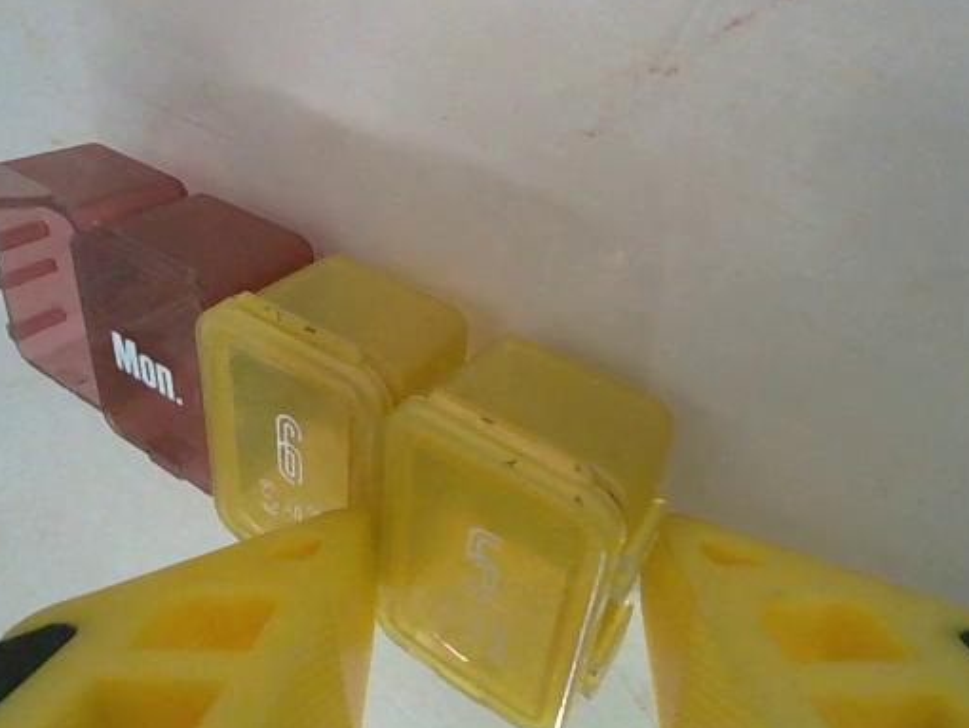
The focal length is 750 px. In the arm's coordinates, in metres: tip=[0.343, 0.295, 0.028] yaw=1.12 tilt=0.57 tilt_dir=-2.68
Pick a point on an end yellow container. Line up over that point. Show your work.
End yellow container: at (504, 555)
Where the gripper would land: (514, 548)
Gap right in the image ≈ 0.006 m
Gap up in the image ≈ 0.006 m
Image right, in the arm's axes = (cos(yaw), sin(yaw)) = (cos(1.12), sin(1.12)) = (0.436, 0.900)
Image up, in the arm's axes = (-sin(yaw), cos(yaw)) = (-0.900, 0.436)
Move = gap right · image right + gap up · image up = 0.006 · (0.436, 0.900) + 0.006 · (-0.900, 0.436) = (-0.003, 0.008) m
New position = tip + move = (0.343, 0.295) + (-0.003, 0.008) = (0.340, 0.303) m
Distance to move = √((-0.003)² + 0.008²) = 0.009 m
Lined up to begin with (within 0.02 m)? 0.009 < 0.02, so yes
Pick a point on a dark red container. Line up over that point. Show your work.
Dark red container: at (156, 327)
Where the gripper would land: (514, 548)
Gap right in the image ≈ -0.049 m
Gap up in the image ≈ 0.026 m
Image right, in the arm's axes = (cos(yaw), sin(yaw)) = (cos(1.12), sin(1.12)) = (0.436, 0.900)
Image up, in the arm's axes = (-sin(yaw), cos(yaw)) = (-0.900, 0.436)
Move = gap right · image right + gap up · image up = -0.049 · (0.436, 0.900) + 0.026 · (-0.900, 0.436) = (-0.045, -0.033) m
New position = tip + move = (0.343, 0.295) + (-0.045, -0.033) = (0.298, 0.262) m
Distance to move = √((-0.045)² + (-0.033)²) = 0.056 m
Lined up to begin with (within 0.02 m)? 0.056 ≥ 0.02, so no
